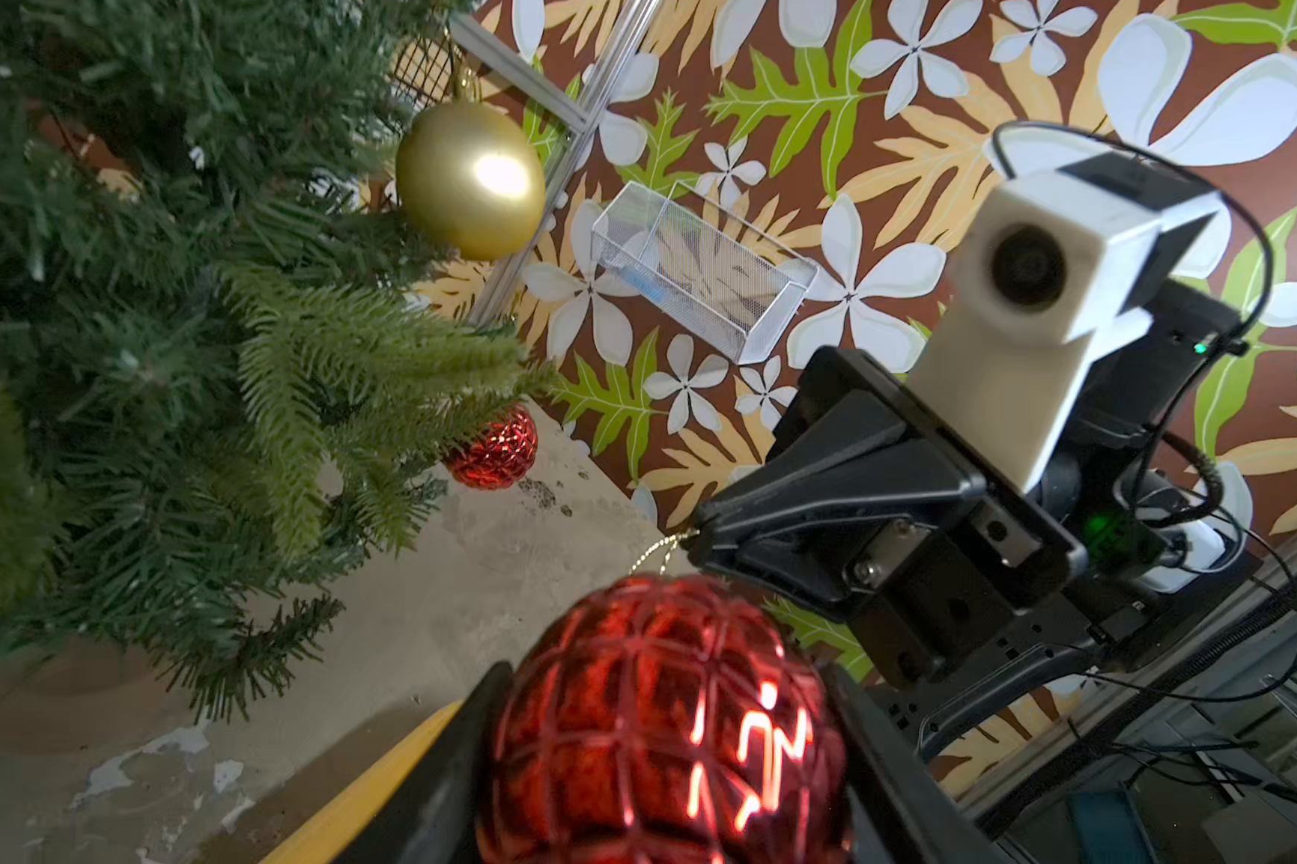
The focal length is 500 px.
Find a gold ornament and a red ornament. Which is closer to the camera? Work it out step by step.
Gold ornament: pixel (471, 180), depth ~ 19.1 cm
Red ornament: pixel (657, 743), depth ~ 6.0 cm
Compare the depths: 6.0 < 19.1
Closer to the camera: red ornament
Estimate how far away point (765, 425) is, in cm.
75.1
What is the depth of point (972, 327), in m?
0.152
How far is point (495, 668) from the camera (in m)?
0.081
